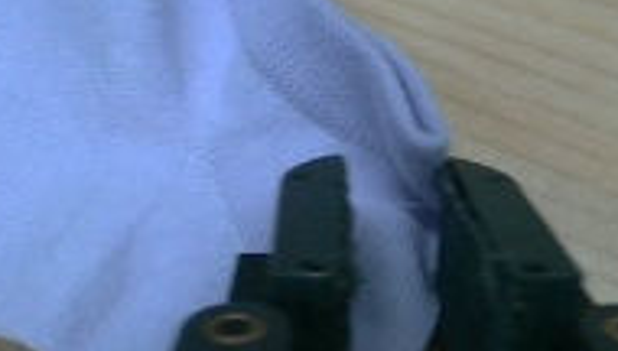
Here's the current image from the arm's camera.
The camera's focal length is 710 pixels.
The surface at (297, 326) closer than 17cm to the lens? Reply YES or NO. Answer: YES.
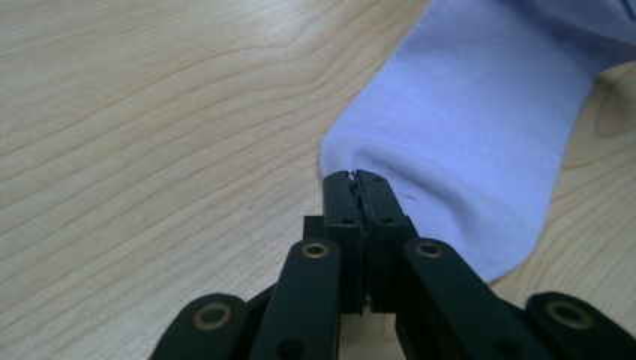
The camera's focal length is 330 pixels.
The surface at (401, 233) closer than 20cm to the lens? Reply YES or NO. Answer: YES.
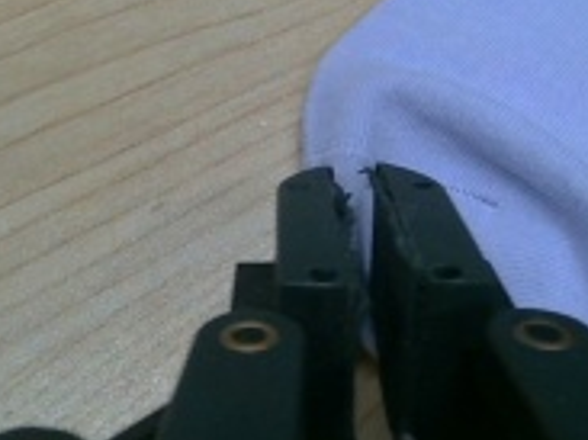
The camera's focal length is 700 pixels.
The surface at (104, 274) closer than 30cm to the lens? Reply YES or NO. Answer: YES.
